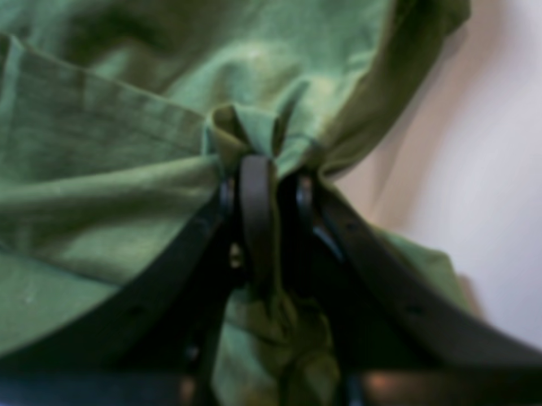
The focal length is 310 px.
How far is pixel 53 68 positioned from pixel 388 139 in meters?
0.128

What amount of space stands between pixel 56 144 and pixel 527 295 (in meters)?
0.178

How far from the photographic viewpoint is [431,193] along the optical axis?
0.346 feet

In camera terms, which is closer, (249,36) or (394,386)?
(394,386)

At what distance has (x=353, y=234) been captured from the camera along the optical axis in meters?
0.078

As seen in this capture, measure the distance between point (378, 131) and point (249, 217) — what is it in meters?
0.055

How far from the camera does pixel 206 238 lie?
0.257 ft

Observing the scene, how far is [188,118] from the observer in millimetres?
117

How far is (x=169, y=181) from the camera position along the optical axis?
11.6 centimetres

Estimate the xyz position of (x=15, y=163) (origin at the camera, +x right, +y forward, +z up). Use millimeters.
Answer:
(-101, 124, 16)

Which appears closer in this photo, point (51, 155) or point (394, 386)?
point (394, 386)

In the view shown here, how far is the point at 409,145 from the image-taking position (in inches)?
4.23

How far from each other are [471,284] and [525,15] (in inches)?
3.84

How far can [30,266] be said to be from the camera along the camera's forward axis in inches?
4.87

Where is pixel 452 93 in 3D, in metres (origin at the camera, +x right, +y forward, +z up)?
(0.064, 0.107, 0.039)

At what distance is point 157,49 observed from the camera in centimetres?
12.3

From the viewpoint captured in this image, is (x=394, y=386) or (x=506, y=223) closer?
(x=394, y=386)

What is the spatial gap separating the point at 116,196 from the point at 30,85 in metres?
0.055

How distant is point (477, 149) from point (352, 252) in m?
0.069

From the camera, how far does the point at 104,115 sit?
0.390ft

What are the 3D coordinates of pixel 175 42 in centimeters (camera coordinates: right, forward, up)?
(-3.7, 12.2, 6.3)
